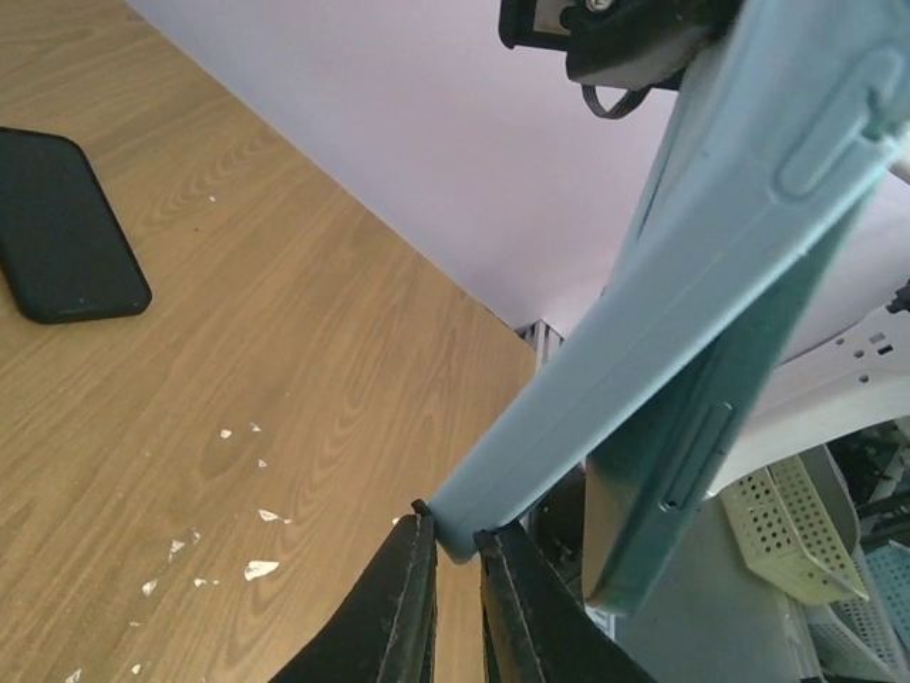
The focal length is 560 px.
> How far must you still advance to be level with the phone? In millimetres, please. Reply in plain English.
The gripper's remaining advance to be level with the phone is 270 mm.
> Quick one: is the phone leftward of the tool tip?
Yes
